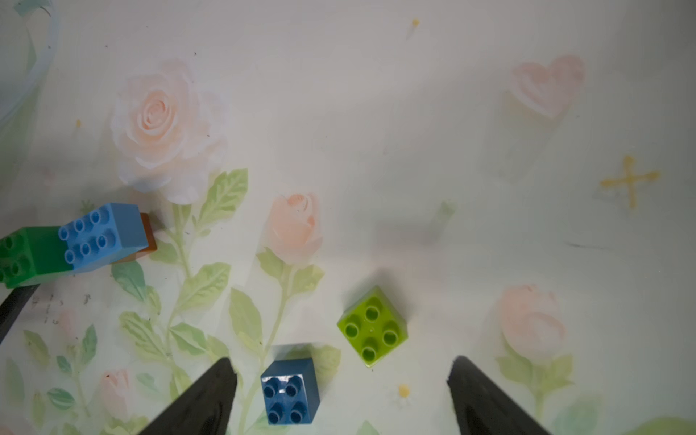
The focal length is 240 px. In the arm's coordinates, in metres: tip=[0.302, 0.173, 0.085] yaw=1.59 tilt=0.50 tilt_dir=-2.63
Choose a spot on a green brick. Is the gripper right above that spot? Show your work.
Green brick: at (371, 323)
Going straight down, the gripper lands at: (367, 311)
Gap right in the image ≈ 0.003 m
Gap up in the image ≈ -0.007 m
Image right, in the arm's axes = (cos(yaw), sin(yaw)) = (cos(1.59), sin(1.59)) = (-0.019, 1.000)
Image up, in the arm's axes = (-sin(yaw), cos(yaw)) = (-1.000, -0.019)
Move = gap right × image right + gap up × image up = 0.003 × (-0.019, 1.000) + (-0.007) × (-1.000, -0.019) = (0.007, 0.003) m
Target = tip + move = (0.302, 0.173) + (0.007, 0.003) = (0.309, 0.176) m
Distance to move = √(0.007² + 0.003²) = 0.008 m
Lined up (within 0.02 m)? 0.008 < 0.02, so yes
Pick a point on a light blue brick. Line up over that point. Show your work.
Light blue brick: at (105, 236)
Going straight down, the gripper lands at: (367, 311)
Gap right in the image ≈ -0.179 m
Gap up in the image ≈ 0.042 m
Image right, in the arm's axes = (cos(yaw), sin(yaw)) = (cos(1.59), sin(1.59)) = (-0.019, 1.000)
Image up, in the arm's axes = (-sin(yaw), cos(yaw)) = (-1.000, -0.019)
Move = gap right × image right + gap up × image up = -0.179 × (-0.019, 1.000) + 0.042 × (-1.000, -0.019) = (-0.039, -0.180) m
Target = tip + move = (0.302, 0.173) + (-0.039, -0.180) = (0.263, -0.007) m
Distance to move = √((-0.039)² + (-0.180)²) = 0.184 m
Lined up to begin with (within 0.02 m)? 0.184 ≥ 0.02, so no
